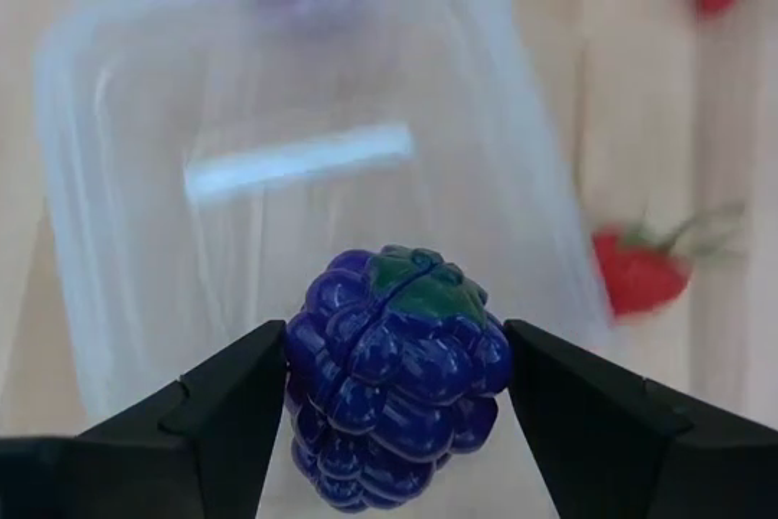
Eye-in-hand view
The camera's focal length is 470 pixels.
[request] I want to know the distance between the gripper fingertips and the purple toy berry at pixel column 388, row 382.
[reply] 0.025 metres in a straight line.
